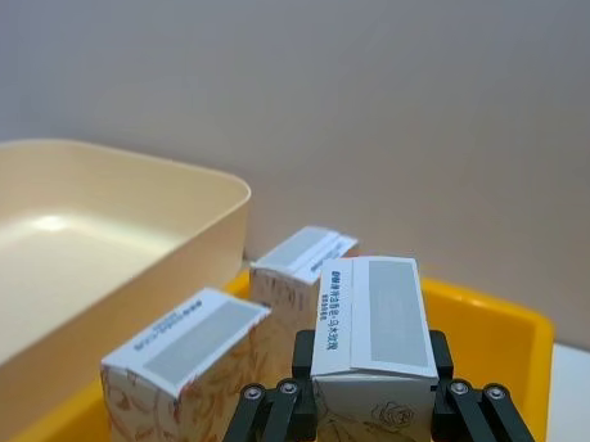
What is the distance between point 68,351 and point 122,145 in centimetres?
30.0

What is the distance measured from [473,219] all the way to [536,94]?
0.10 m

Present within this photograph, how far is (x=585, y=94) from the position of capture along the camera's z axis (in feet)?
1.06

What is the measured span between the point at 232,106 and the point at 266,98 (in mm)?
34

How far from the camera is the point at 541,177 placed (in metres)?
0.35

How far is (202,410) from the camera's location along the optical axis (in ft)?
0.59

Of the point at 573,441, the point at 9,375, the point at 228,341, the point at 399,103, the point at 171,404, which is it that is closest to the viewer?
the point at 171,404

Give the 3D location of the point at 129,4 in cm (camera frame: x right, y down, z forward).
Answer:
(-13.8, -18.1, 44.6)

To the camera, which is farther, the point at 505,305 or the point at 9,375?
the point at 505,305

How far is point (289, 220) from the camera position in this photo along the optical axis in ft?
1.48

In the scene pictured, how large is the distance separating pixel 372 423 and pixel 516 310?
6.91 inches

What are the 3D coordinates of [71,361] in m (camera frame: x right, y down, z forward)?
(-0.106, 0.067, 0.247)

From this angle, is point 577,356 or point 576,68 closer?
point 576,68

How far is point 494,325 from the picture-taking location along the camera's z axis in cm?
29.0

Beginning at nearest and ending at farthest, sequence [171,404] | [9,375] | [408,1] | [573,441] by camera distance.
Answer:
[171,404]
[9,375]
[573,441]
[408,1]

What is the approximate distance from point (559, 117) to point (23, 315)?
40.4 cm

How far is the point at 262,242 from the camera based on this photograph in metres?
0.47

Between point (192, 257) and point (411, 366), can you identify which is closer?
point (411, 366)

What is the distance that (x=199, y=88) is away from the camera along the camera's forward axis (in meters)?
0.45

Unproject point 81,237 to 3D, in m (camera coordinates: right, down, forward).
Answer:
(-0.198, 0.016, 0.489)

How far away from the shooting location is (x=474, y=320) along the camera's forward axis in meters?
0.29

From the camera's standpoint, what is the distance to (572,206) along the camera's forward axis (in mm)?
348

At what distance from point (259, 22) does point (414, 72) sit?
0.421ft
